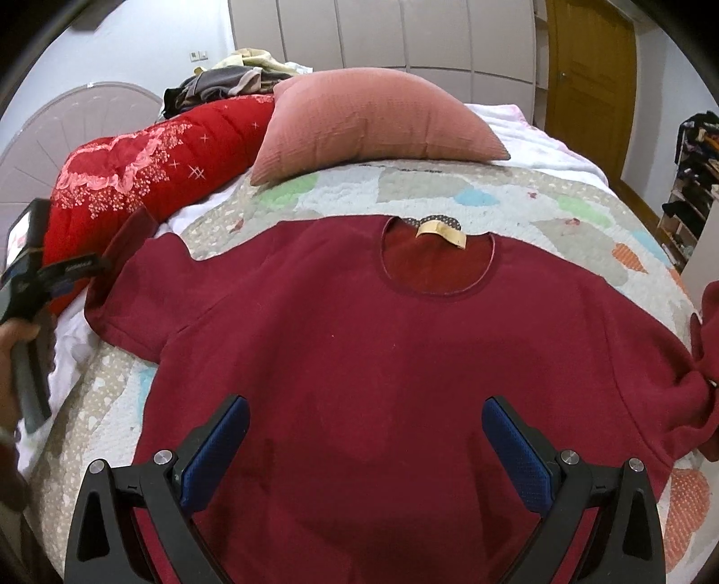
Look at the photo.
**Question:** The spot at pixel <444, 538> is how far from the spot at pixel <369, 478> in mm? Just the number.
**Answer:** 50

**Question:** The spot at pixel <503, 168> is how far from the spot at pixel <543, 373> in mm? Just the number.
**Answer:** 405

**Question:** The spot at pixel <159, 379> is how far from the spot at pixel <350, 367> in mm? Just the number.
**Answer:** 142

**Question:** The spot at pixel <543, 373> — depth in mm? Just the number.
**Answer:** 145

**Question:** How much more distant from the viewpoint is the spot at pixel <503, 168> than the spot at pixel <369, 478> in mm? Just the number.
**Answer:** 265

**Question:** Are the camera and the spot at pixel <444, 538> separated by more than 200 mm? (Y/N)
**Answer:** N

